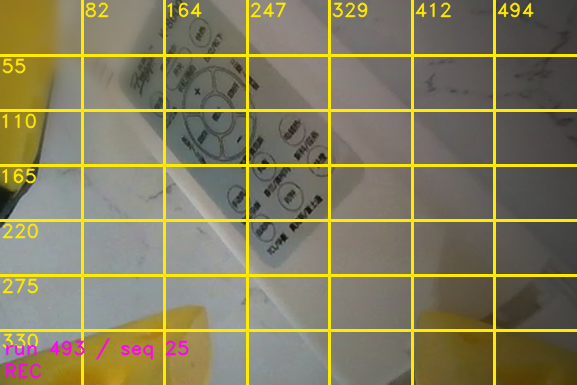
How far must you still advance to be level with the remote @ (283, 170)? 0.023 m.
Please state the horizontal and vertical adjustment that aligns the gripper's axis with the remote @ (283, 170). 0.006 m to the left, 0.021 m up.
